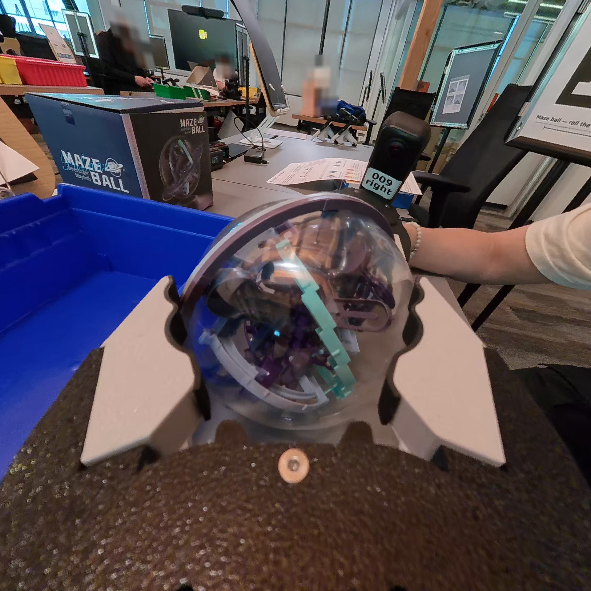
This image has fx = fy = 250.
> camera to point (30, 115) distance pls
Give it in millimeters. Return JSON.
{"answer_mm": 1386}
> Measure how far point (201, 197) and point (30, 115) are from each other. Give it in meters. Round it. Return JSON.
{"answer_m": 1.78}
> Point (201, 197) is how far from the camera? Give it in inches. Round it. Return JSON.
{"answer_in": 19}
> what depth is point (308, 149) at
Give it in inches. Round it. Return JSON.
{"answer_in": 48}
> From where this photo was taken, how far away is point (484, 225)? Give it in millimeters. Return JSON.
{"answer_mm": 2921}
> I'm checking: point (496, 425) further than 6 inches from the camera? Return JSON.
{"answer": false}
